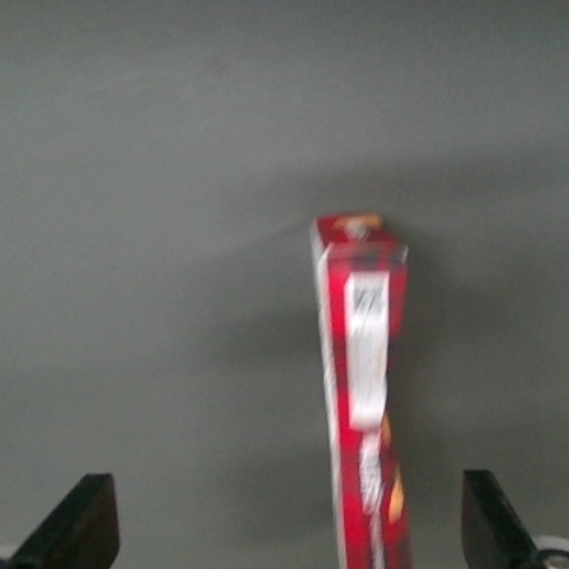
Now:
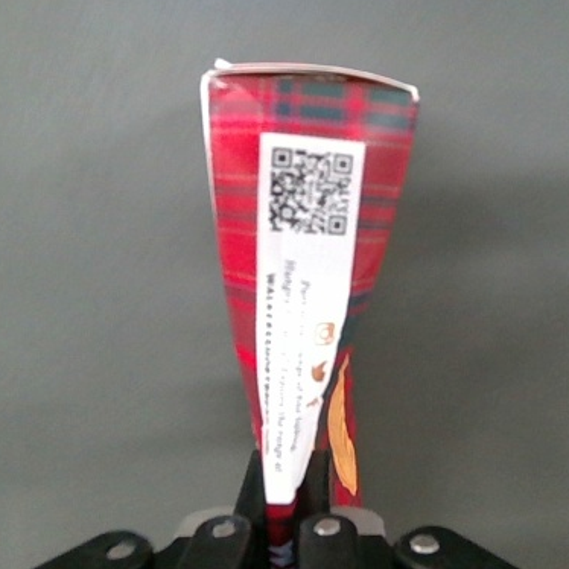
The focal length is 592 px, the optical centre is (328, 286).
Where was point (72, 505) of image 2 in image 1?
[228, 448]
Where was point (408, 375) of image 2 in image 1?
[436, 356]
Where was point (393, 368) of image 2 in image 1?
[427, 353]
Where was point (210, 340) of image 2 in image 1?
[315, 340]
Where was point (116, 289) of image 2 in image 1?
[258, 312]
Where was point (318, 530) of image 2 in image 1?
on the gripper
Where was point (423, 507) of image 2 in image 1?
[448, 439]
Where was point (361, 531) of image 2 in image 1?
on the gripper
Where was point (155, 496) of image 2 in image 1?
[280, 439]
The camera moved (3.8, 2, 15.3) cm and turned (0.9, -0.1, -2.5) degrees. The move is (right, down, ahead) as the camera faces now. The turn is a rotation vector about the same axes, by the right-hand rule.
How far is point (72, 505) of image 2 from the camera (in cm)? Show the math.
Match in image 1: (228, 448)
Lens distortion: small
Corrected for the turn = (228, 448) rotated by (-0.9, 0.1, 2.5) degrees = (221, 453)
Shift in x = 221 - 72 = 149 px
Pixels from centre = 221 - 328 = -107 px
Depth = (focal length × move right - pixels from centre × move ahead) / shift = (592 × 3.8 - (-107) × 15.3) / 149 = (2249.6 - (-1637.1)) / 149 = 3886.7 / 149 = 26.1 cm
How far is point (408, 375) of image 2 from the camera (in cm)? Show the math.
Match in image 1: (436, 356)
Lens distortion: small
Corrected for the turn = (436, 356) rotated by (-0.9, 0.1, 2.5) degrees = (434, 370)
Shift in x = 434 - 408 = 26 px
Pixels from centre = 434 - 328 = 106 px
Depth = (focal length × move right - pixels from centre × move ahead) / shift = (592 × 3.8 - 106 × 15.3) / 26 = (2249.6 - 1621.8) / 26 = 627.8 / 26 = 24.1 cm
